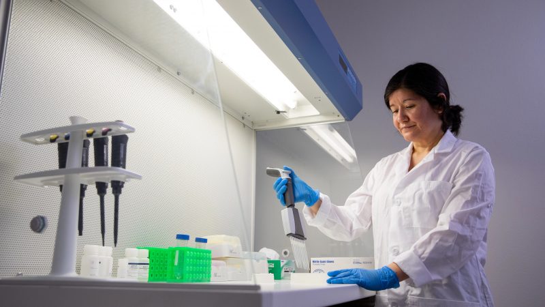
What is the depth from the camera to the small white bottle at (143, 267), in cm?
95.0
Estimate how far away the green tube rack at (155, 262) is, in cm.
80.0
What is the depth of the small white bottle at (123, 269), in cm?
94.4
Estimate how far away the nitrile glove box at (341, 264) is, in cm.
160.0
